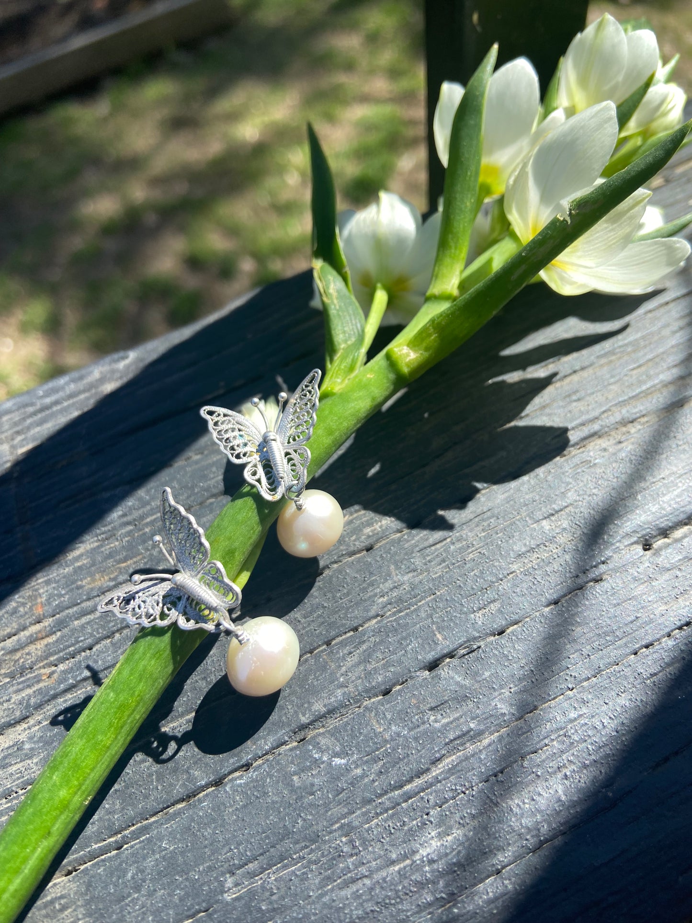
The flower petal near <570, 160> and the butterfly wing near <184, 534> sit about 9 centimetres from each other.
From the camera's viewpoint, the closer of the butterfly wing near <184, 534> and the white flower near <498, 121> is the butterfly wing.
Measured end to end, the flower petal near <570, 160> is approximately 3 centimetres.
